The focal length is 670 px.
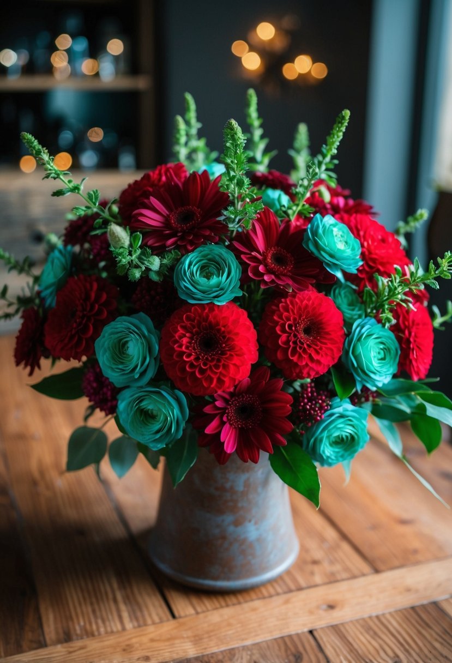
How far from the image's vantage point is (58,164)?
289 centimetres

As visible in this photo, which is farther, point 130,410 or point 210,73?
point 210,73

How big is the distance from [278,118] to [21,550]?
2.41 m

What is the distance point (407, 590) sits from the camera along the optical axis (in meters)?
0.82

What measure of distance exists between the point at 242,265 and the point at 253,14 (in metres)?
2.46

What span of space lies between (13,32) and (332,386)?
8.97ft

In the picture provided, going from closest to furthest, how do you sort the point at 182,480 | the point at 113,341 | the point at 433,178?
the point at 113,341, the point at 182,480, the point at 433,178

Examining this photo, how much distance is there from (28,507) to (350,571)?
480mm

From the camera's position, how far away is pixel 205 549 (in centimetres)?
82

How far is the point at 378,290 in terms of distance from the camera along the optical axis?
73 centimetres

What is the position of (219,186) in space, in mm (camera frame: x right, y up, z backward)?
(-7, 150, -695)

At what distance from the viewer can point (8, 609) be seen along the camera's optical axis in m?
0.78

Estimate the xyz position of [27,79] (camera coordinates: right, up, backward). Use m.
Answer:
(-0.80, 1.02, -2.70)

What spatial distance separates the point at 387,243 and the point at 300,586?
0.43 m

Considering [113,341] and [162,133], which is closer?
[113,341]

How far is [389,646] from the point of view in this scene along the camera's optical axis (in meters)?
0.73

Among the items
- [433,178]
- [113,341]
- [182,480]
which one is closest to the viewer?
[113,341]

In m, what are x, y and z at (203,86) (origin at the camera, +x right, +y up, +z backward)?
(-0.10, 1.04, -2.86)

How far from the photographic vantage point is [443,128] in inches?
99.1

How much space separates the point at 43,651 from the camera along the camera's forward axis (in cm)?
71

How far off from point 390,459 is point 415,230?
155 centimetres

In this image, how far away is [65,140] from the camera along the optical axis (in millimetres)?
2949

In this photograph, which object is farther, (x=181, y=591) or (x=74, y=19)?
(x=74, y=19)
